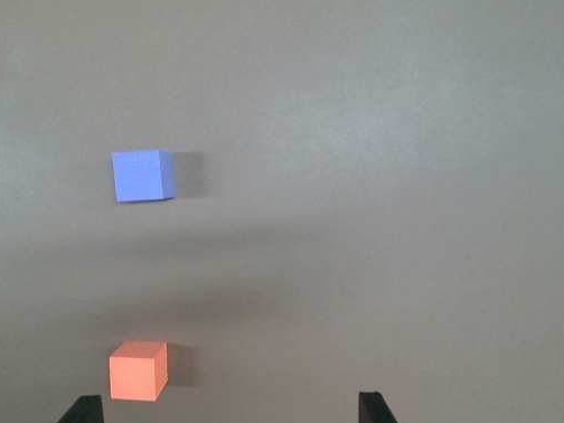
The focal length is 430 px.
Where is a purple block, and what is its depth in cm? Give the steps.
Position in the image: (142, 176)
Endpoints: (142, 150), (145, 201)
Span in pixels = sqrt((145 - 142)**2 + (201 - 150)**2) = 51 px
Real span ~ 6.2 cm
Depth = focal length * real span / span in pixels = 430 * 6.2 / 51 = 52.3 cm
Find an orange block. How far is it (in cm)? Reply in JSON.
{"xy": [137, 370], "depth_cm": 57.3}
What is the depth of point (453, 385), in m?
0.608
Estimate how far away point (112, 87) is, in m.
0.573
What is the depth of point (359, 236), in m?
0.583
